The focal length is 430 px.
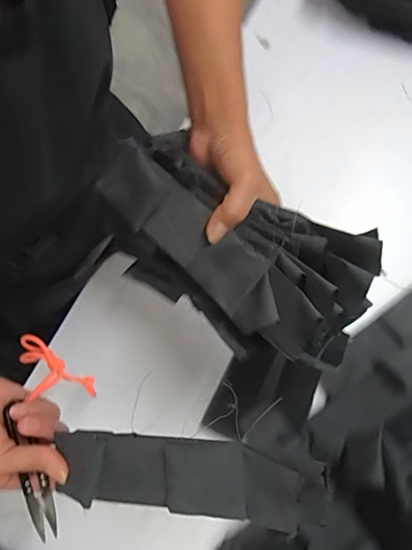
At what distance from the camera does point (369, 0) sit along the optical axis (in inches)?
23.58

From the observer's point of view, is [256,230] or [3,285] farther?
[3,285]

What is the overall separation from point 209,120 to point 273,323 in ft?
0.558

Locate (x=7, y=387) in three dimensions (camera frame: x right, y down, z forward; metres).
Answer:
(-0.155, 0.088, 0.339)

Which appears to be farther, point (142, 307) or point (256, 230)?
point (142, 307)

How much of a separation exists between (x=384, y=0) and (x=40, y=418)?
65.3 cm

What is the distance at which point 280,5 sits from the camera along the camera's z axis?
640 mm

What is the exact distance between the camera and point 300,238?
30.0cm

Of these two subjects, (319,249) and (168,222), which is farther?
(168,222)

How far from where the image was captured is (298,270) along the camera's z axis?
0.289 meters

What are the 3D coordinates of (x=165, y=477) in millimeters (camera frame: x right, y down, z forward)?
(-28, 136, 291)

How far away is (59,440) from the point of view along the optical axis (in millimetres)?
326

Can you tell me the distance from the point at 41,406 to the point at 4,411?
0.027 m

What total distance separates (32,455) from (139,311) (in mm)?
205

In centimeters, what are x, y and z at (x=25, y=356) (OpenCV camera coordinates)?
(-16.0, 7.3, 38.6)

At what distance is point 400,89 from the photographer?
58.7 centimetres

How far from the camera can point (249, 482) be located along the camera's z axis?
0.891ft

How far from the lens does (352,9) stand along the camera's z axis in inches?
24.46

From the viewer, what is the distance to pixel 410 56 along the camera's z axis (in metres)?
0.595

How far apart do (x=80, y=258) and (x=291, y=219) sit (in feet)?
0.759

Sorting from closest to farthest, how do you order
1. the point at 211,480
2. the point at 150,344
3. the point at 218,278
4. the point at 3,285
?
the point at 211,480 → the point at 218,278 → the point at 3,285 → the point at 150,344

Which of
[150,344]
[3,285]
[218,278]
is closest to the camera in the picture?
[218,278]

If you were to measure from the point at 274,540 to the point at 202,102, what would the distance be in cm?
38.0
